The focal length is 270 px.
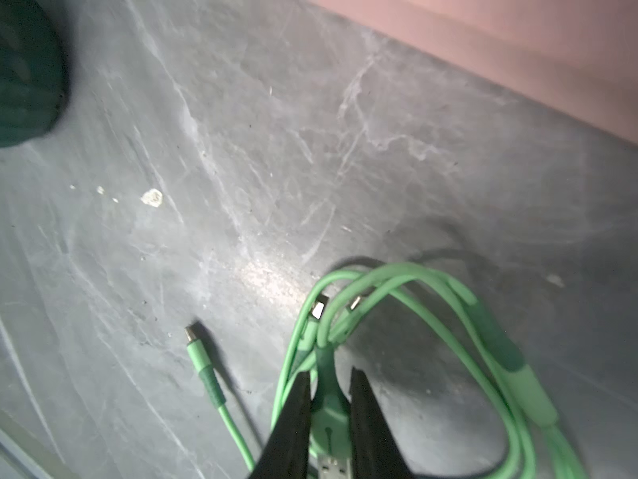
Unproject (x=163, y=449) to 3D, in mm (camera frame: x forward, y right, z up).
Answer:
(155, -87, -110)

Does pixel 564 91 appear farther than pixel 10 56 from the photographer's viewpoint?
No

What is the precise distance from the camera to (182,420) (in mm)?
148

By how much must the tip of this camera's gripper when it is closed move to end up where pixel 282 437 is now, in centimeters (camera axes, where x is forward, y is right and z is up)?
(-2.6, -1.2, 0.1)

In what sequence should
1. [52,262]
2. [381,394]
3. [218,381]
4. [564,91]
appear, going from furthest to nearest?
[52,262] → [218,381] → [381,394] → [564,91]

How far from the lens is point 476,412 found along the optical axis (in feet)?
0.336

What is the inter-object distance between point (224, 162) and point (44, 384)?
0.191 metres

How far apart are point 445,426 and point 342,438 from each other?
56 millimetres

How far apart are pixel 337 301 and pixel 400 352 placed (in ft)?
0.110

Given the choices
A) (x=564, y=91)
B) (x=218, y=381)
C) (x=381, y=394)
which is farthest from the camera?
(x=218, y=381)

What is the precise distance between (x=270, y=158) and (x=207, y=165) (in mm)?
32

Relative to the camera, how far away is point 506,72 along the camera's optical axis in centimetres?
8.6

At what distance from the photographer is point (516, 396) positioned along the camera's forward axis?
9.4 cm

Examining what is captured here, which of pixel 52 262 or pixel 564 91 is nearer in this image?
pixel 564 91

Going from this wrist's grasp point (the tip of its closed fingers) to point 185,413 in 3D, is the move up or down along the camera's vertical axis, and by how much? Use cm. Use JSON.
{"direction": "down", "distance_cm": 3.8}

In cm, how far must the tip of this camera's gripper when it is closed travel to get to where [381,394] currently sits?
3.1

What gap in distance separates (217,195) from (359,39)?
0.274 feet

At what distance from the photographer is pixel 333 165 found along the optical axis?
0.106 meters

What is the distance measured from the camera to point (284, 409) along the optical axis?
8.0 cm

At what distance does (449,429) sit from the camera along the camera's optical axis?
10.6cm

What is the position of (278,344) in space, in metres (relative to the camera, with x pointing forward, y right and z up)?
(0.124, -0.018, -0.044)

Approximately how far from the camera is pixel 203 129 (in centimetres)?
12.1

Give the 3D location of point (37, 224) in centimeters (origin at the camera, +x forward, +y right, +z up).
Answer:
(16.3, -16.8, 0.8)

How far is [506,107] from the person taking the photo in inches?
3.42

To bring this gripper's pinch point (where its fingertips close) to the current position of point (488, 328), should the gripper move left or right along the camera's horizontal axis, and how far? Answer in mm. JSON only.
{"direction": "right", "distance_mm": 57}

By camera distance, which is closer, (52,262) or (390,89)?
(390,89)
